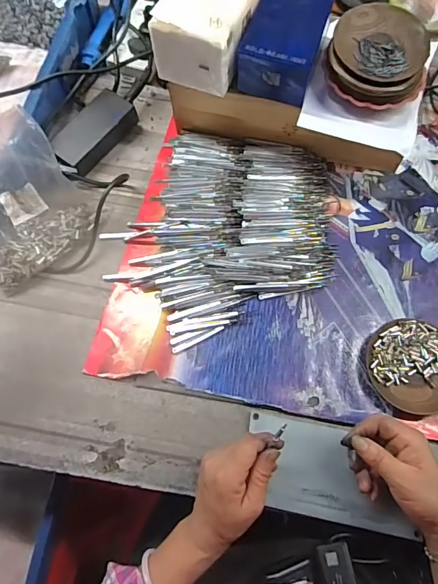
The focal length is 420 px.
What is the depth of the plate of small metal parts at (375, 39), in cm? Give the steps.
Edge pixels: (332, 43), (430, 43)
Physical span: about 12.1 cm
Span in pixels = 430 - 332 = 98 px
Depth = focal length * physical span / span in pixels = 420 * 12.1 / 98 = 51.9 cm
